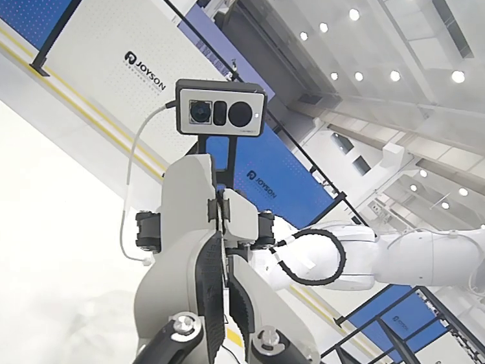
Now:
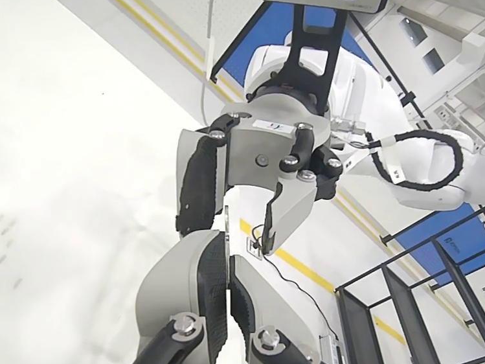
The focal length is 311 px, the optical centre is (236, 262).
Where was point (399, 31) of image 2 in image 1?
[330, 143]
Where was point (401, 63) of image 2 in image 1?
[333, 169]
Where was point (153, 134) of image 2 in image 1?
[109, 234]
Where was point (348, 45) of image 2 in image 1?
[286, 156]
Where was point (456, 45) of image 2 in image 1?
[378, 153]
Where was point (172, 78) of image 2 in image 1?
[133, 180]
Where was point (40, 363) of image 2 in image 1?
out of view
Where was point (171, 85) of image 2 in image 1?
[132, 186]
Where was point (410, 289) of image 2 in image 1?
out of view
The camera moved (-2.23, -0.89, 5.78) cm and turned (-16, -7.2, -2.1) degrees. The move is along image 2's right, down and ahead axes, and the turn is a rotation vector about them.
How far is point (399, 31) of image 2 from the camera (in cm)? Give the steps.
In image 1: (330, 143)
Lens distortion: too large to triangulate
Depth by eye ≈ 502.6 cm
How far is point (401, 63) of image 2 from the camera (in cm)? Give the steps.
In image 1: (333, 169)
Lens distortion: too large to triangulate
Depth by eye ≈ 514.4 cm
